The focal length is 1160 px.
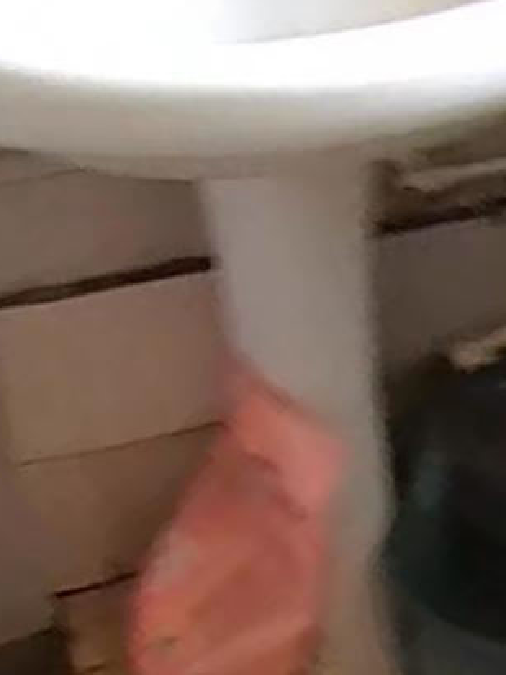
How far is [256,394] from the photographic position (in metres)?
1.06

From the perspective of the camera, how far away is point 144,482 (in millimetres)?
1290

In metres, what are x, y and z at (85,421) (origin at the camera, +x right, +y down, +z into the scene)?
(-0.175, 0.088, 1.230)

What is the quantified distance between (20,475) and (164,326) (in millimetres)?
228

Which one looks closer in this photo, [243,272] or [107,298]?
[107,298]

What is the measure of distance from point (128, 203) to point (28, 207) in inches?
3.71

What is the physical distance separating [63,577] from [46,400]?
25.5 centimetres

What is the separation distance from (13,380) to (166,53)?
1.241ft

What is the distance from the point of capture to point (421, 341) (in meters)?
1.27

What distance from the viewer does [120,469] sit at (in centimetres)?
126.9

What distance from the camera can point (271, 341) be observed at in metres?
1.39

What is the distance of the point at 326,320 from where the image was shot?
139.4 cm

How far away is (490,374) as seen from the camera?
1.31 meters

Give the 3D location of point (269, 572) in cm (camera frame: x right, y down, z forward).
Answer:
(1.5, 21.6, 108.3)

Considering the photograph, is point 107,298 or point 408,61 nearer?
point 408,61

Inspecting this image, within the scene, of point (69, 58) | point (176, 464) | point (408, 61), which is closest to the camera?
point (408, 61)

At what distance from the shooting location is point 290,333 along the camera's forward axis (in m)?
1.39

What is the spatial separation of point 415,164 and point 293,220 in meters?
0.23

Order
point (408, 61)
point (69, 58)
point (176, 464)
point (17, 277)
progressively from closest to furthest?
point (408, 61), point (69, 58), point (17, 277), point (176, 464)

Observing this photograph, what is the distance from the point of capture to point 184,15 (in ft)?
3.25

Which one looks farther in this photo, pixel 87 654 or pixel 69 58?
pixel 87 654

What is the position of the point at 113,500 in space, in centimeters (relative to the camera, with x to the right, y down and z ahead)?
(-15.4, 17.9, 129.7)

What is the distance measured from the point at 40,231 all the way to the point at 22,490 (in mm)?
307
